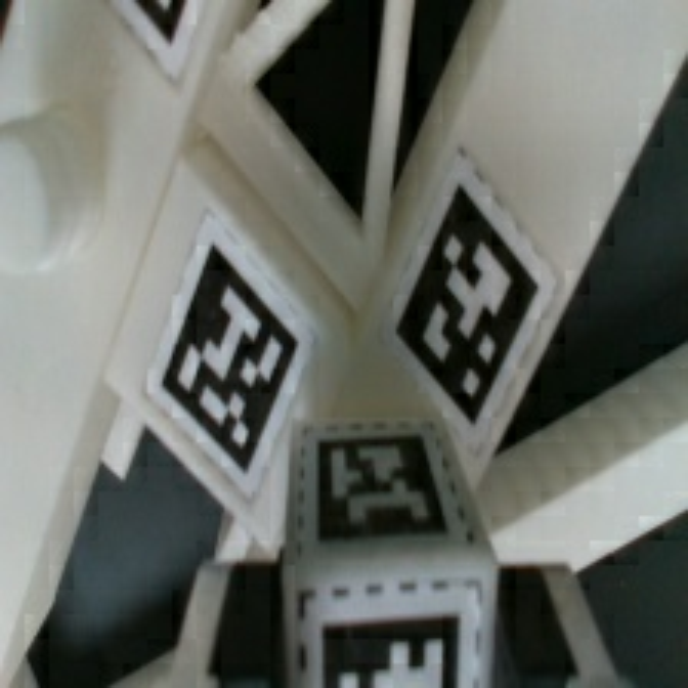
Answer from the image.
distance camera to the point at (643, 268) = 19.2 cm
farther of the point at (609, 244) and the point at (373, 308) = The point at (609, 244)
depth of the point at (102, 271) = 9.4 cm
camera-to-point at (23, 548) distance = 10.4 cm
